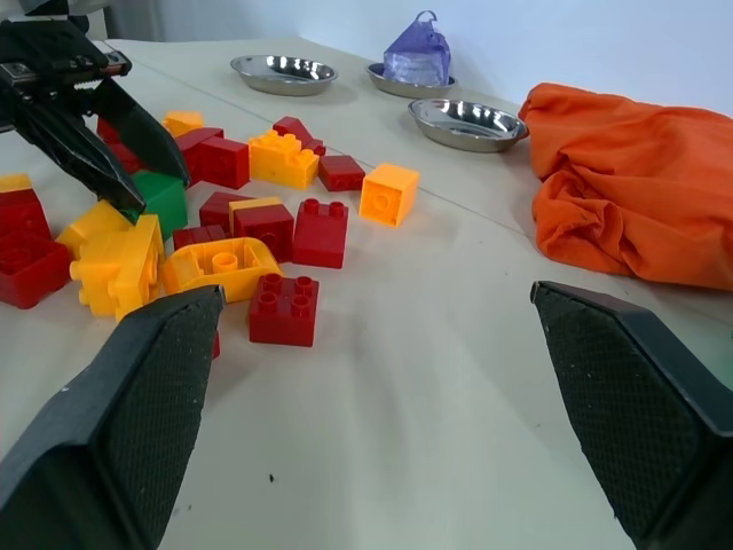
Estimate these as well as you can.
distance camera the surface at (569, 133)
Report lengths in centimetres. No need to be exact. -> Close to 39 centimetres.
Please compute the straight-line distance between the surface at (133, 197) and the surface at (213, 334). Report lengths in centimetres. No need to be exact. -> Looks like 17 centimetres.
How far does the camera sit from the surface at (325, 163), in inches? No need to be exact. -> Estimated at 15 inches.
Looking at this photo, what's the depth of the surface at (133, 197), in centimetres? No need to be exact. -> That's 23 centimetres.
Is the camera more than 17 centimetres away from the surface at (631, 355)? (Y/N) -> N
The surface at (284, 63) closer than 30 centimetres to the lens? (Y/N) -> N
